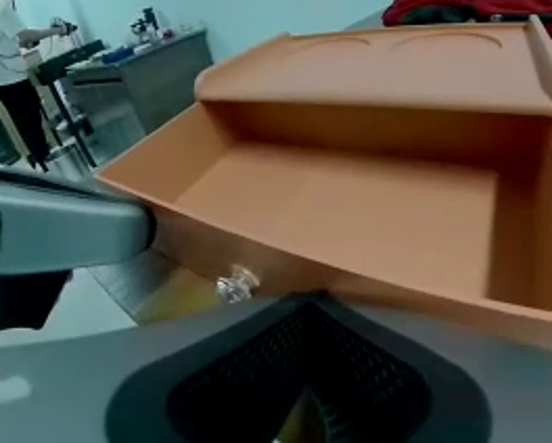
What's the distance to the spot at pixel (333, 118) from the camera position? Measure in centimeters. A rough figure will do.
19 cm or so.
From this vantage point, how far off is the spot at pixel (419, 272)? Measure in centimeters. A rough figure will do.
14 cm, roughly.
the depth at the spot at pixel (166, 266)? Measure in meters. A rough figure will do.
I'd say 0.20 m.
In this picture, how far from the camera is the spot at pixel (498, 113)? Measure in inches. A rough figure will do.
5 in, roughly.
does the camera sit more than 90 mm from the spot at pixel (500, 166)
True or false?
True
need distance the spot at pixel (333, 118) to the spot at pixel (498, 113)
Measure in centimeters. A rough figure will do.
Around 10 cm, point to point.
